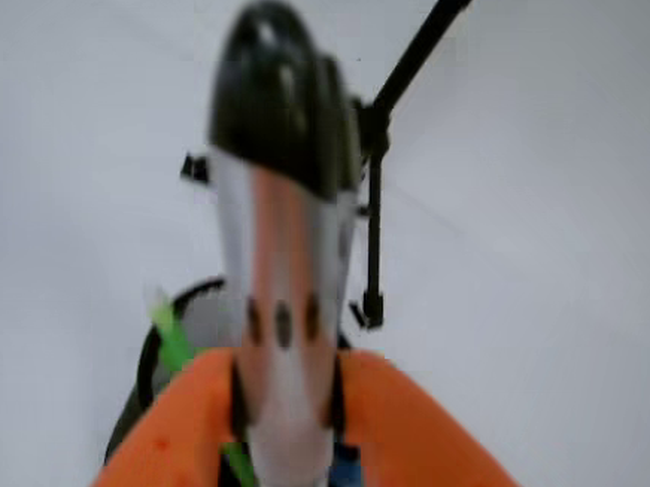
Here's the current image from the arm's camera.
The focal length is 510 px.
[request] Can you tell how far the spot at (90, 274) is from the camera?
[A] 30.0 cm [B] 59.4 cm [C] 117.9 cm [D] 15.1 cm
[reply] A
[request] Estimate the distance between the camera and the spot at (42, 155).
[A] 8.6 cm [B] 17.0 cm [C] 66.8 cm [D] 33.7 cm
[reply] D
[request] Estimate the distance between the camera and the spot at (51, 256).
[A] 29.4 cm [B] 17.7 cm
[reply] A
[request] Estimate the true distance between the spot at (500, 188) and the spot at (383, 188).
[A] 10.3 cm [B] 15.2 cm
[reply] A
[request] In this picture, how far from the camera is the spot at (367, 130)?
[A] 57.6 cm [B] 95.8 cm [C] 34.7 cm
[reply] C
